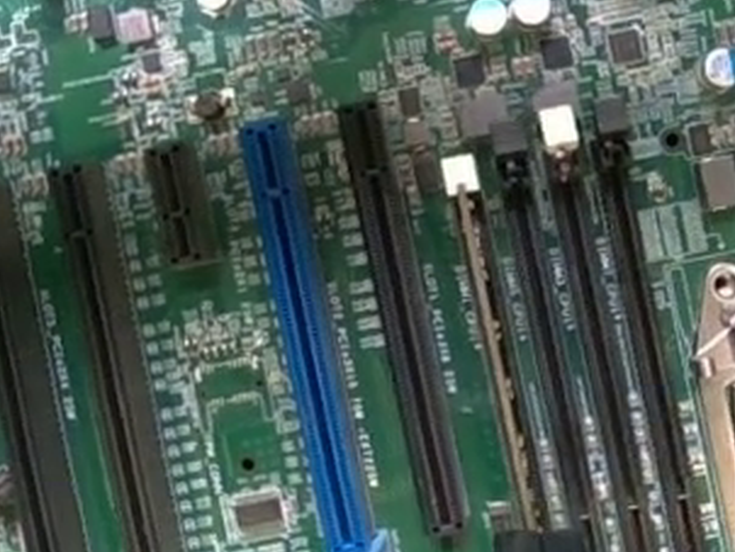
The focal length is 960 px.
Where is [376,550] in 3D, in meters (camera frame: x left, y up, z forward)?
(-0.002, -0.056, 0.200)

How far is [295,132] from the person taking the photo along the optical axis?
0.21m

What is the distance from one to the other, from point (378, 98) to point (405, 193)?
2.1 centimetres

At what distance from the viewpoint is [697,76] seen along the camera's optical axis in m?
0.19

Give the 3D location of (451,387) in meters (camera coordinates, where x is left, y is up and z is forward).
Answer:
(-0.018, -0.024, 0.205)

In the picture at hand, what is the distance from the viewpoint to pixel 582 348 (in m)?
0.20

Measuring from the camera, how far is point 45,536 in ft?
0.69

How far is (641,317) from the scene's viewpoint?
7.71 inches

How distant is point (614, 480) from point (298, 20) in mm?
118

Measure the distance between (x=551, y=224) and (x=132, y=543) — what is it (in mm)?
108

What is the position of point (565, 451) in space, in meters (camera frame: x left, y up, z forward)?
(-0.042, -0.037, 0.202)

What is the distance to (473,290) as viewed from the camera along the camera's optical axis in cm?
20.0

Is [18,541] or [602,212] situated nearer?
[602,212]

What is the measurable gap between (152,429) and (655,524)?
0.11 metres

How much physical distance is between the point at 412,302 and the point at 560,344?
0.106ft

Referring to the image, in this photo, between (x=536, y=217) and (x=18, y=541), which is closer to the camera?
(x=536, y=217)

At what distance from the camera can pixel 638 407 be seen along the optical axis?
20.0 cm

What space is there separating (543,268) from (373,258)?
3.5 centimetres

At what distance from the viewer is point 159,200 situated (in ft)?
0.66

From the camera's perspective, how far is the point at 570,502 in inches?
7.95

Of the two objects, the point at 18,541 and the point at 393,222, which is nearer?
the point at 393,222
